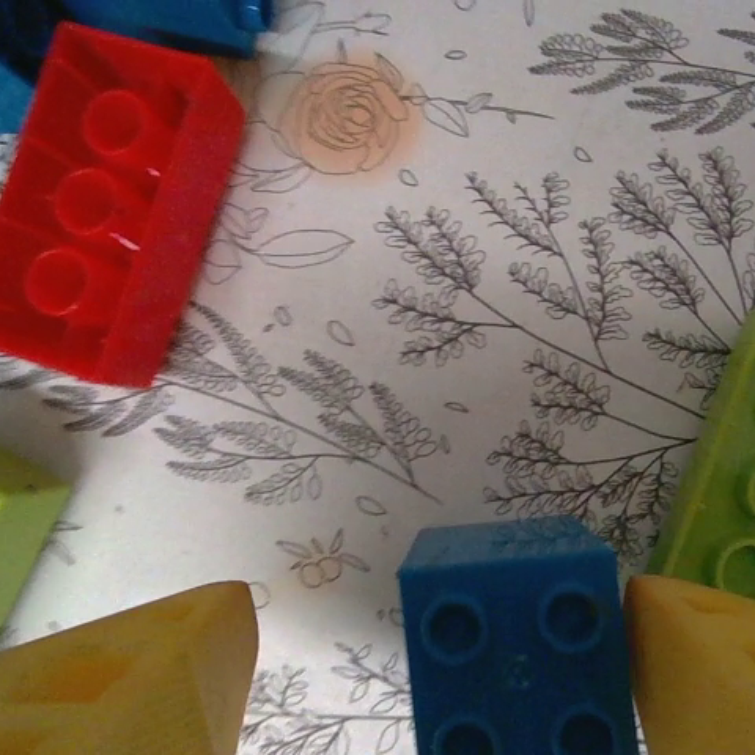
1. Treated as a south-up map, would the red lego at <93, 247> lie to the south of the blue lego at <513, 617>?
yes
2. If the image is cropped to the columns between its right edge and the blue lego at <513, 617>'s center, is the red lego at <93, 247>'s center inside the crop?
no
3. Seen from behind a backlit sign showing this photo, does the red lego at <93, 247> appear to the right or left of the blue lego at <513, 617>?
right
